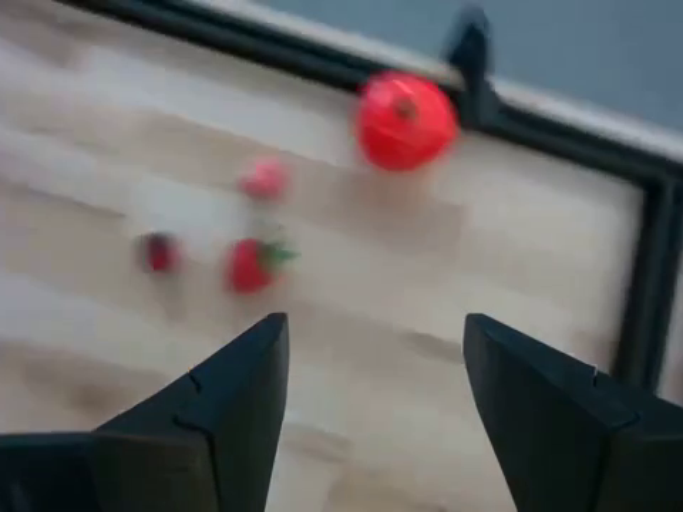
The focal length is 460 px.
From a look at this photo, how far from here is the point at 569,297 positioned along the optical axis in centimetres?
30.1

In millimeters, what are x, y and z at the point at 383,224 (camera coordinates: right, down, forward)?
(28, -21, 304)

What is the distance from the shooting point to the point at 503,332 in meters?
0.094

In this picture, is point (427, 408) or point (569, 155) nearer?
point (427, 408)

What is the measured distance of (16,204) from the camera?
0.976ft

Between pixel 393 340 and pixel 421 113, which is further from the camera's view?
pixel 393 340

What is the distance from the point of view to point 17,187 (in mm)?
299

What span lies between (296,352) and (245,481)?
0.717ft

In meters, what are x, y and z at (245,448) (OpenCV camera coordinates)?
(-0.015, 0.030, 0.072)

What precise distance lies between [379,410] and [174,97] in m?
0.245

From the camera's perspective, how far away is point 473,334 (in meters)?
0.102

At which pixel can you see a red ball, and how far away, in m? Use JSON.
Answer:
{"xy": [404, 120], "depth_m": 0.261}

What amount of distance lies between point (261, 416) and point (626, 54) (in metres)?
1.447

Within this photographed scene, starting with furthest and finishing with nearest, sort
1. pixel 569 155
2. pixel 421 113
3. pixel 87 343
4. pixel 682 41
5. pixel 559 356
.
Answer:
pixel 682 41
pixel 569 155
pixel 87 343
pixel 421 113
pixel 559 356

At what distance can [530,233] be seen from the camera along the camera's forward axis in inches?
12.08

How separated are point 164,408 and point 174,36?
320 millimetres

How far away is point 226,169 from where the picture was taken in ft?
1.005

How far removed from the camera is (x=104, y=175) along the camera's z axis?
0.303 meters
